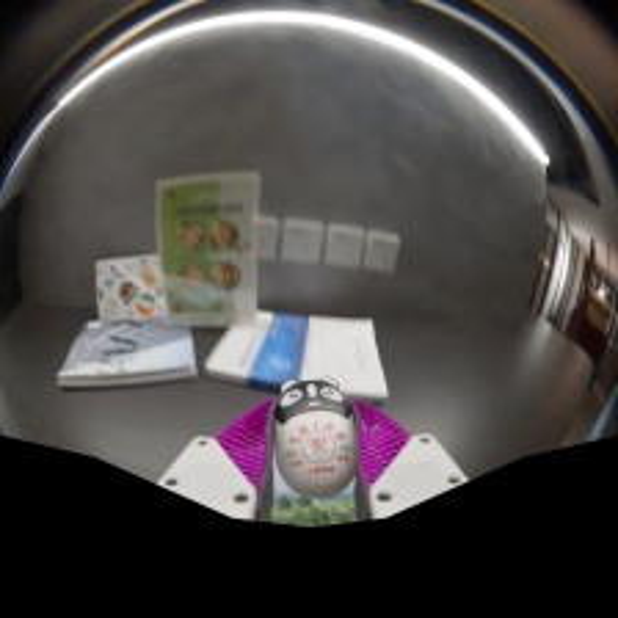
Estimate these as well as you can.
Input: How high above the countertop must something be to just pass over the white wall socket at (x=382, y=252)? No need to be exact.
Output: Around 9 inches
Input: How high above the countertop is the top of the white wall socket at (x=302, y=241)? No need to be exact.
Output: Around 9 inches
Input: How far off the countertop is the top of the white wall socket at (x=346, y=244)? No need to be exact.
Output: Around 9 inches
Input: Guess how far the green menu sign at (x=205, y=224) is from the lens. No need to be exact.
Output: Around 17 inches
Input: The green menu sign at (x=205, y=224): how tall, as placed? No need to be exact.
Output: Around 12 inches
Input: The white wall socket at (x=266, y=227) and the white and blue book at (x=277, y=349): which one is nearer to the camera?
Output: The white and blue book
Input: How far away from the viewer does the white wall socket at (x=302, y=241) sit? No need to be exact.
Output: Around 21 inches
